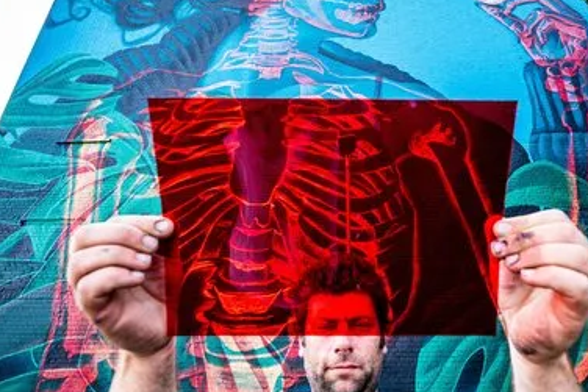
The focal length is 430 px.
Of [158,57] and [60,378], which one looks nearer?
[60,378]

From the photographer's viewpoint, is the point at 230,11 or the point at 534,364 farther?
the point at 230,11

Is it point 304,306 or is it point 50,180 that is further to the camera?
point 50,180

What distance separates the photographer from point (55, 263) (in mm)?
7588

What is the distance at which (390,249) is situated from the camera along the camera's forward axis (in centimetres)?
171

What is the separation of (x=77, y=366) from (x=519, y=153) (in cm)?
796

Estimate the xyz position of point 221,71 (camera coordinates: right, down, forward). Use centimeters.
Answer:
(-141, -250, 870)

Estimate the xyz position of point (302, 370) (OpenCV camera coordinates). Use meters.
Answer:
(0.16, 2.58, 6.34)

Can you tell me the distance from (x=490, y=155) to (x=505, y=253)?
1.37 feet

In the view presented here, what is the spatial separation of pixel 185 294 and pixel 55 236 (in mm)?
7375

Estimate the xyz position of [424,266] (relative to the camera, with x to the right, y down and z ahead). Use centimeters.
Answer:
(45, 24, 142)

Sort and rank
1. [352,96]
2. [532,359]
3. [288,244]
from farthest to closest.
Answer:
[352,96] → [288,244] → [532,359]

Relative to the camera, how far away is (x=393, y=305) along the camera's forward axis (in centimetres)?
160

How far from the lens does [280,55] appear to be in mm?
8692

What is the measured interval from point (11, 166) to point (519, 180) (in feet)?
30.0

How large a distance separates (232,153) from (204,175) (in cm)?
38

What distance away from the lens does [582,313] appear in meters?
1.06

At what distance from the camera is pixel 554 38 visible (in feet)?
25.9

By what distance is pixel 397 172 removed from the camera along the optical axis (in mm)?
1854

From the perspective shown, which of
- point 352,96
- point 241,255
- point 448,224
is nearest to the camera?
point 448,224

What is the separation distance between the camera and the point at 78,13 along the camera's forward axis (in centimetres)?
983

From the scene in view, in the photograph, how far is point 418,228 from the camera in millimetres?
1668

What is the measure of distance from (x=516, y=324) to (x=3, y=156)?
9564mm
